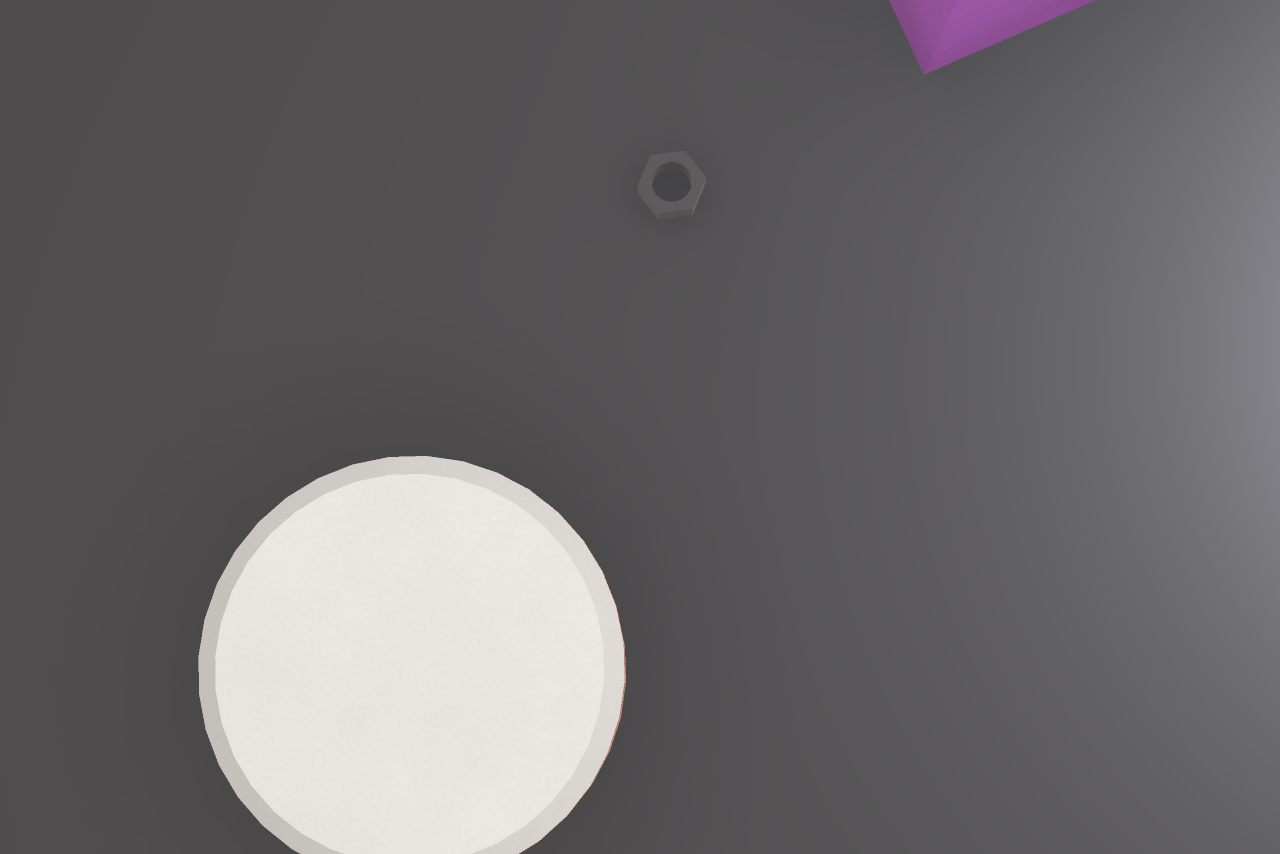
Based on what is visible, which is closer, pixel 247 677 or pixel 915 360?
pixel 247 677

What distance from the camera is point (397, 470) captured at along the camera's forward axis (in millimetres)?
489

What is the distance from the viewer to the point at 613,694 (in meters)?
0.485

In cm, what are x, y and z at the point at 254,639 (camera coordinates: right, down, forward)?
(-7.6, 4.2, 48.4)

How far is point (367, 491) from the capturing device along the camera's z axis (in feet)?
1.599

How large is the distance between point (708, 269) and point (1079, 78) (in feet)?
0.299

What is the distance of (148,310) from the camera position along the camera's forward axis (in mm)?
527

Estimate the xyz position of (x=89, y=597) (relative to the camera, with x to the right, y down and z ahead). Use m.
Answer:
(-0.117, 0.036, 0.520)

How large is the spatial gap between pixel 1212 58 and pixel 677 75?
11.7 cm

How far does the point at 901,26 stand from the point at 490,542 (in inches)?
5.85

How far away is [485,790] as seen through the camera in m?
0.481

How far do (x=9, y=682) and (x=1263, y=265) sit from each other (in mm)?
282

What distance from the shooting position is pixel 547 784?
0.481 metres

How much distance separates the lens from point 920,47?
526mm

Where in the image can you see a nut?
(675, 163)

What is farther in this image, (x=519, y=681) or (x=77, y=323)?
(x=77, y=323)

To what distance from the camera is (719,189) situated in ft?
1.740
